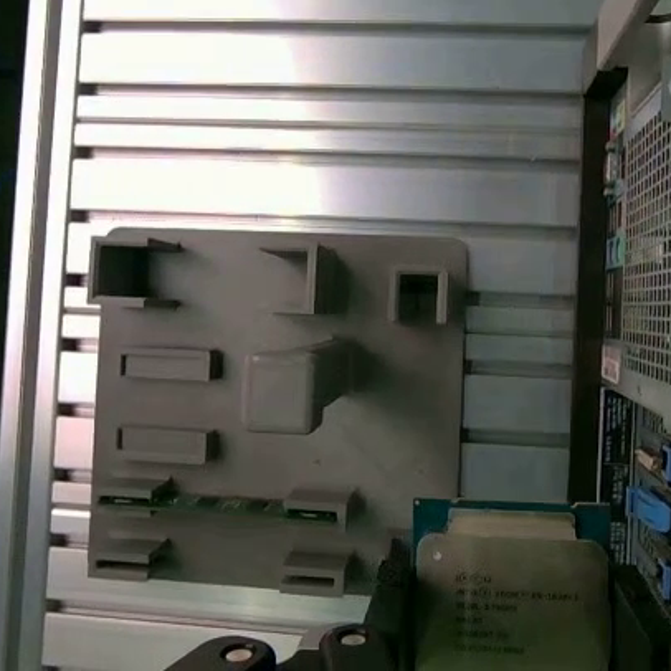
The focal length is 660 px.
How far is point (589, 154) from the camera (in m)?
0.359
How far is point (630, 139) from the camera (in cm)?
31.5
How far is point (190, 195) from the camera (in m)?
0.396
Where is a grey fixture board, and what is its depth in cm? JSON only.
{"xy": [281, 385], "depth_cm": 24.0}
